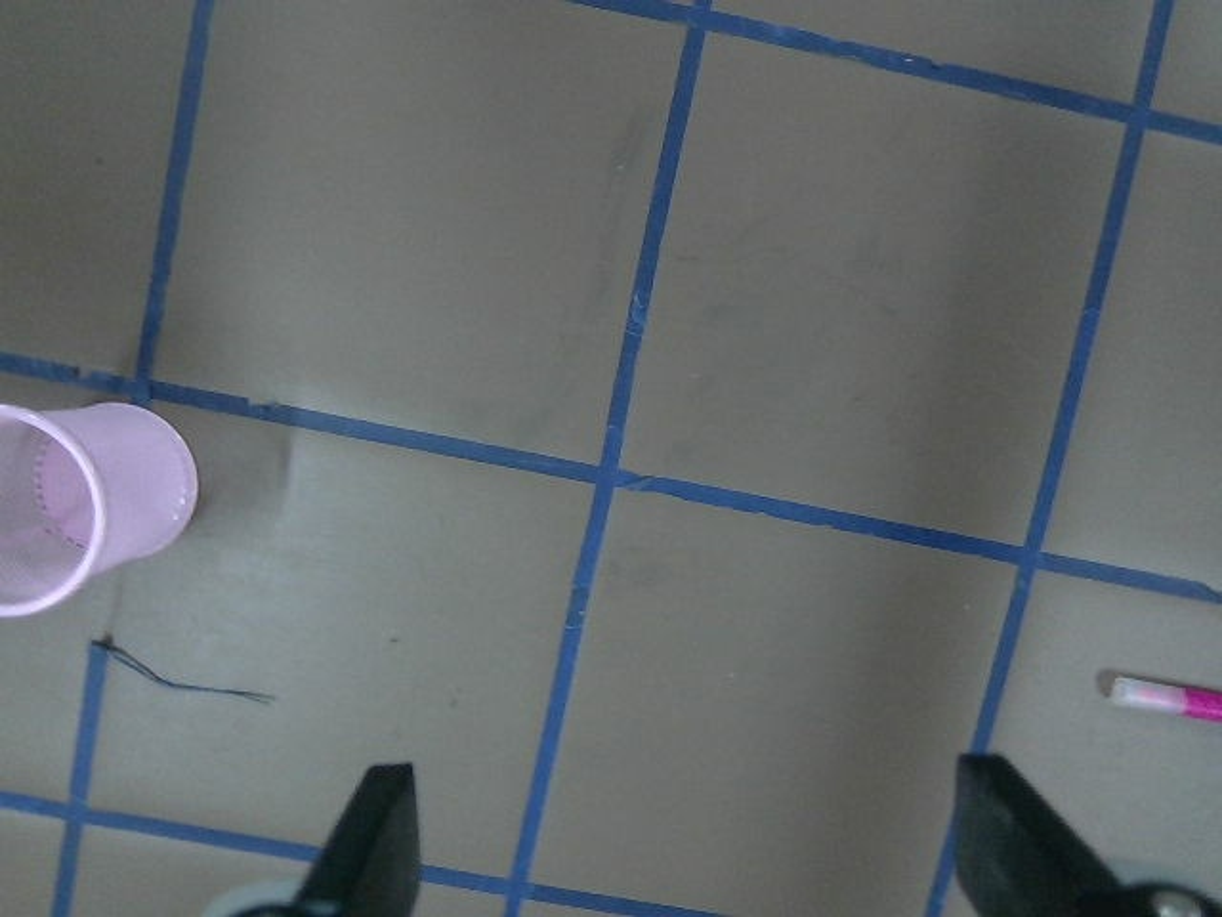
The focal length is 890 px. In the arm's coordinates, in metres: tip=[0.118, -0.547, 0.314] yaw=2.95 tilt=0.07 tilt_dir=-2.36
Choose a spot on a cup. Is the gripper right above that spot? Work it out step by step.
Cup: at (100, 486)
Going straight down, the gripper lands at: (615, 536)
Gap right in the image ≈ -0.218 m
Gap up in the image ≈ 0.040 m
Image right, in the arm's axes = (cos(yaw), sin(yaw)) = (cos(2.95), sin(2.95)) = (-0.982, 0.190)
Image up, in the arm's axes = (-sin(yaw), cos(yaw)) = (-0.190, -0.982)
Move = gap right * image right + gap up * image up = -0.218 * (-0.982, 0.190) + 0.040 * (-0.190, -0.982) = (0.206, -0.081) m
Target = tip + move = (0.118, -0.547) + (0.206, -0.081) = (0.324, -0.628) m
Distance to move = sqrt(0.206^2 + (-0.081)^2) = 0.221 m
Lined up (within 0.02 m)? 0.221 >= 0.02, so no
